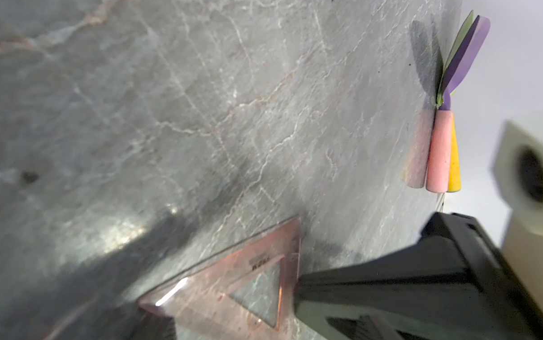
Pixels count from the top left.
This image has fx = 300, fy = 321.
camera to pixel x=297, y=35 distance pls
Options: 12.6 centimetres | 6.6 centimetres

12.6 centimetres

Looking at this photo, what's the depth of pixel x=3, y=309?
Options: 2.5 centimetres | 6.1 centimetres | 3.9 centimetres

6.1 centimetres

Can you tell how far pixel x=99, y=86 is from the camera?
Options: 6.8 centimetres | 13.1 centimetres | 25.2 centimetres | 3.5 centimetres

6.8 centimetres

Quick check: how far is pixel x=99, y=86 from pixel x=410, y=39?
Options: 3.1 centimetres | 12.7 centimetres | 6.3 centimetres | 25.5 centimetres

25.5 centimetres

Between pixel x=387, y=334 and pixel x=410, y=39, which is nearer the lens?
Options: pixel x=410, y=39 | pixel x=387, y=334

pixel x=387, y=334

